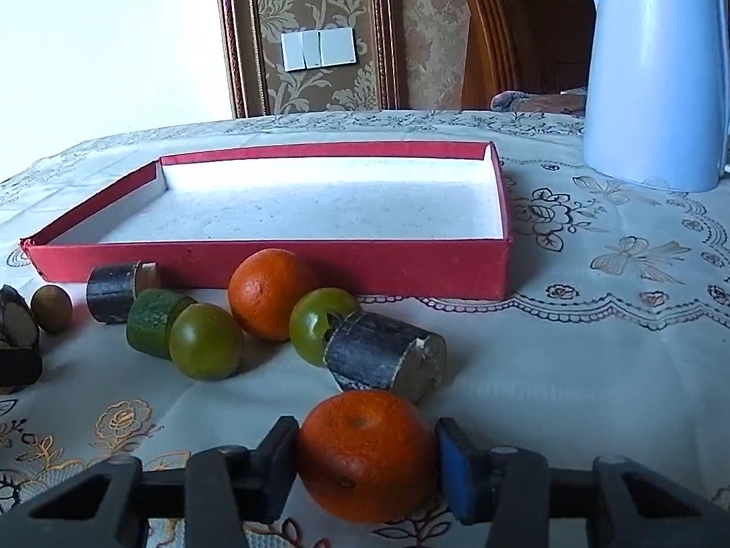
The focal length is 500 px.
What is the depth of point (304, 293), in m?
0.224
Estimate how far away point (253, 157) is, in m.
0.434
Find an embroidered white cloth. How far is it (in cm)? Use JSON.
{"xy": [728, 336], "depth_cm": 20.3}
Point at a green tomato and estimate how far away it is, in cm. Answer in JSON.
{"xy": [308, 324], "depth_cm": 20.6}
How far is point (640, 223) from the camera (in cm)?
32.1
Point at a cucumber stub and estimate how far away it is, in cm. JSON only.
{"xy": [152, 315], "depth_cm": 21.8}
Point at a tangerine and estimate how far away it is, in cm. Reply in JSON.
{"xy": [364, 445], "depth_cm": 12.3}
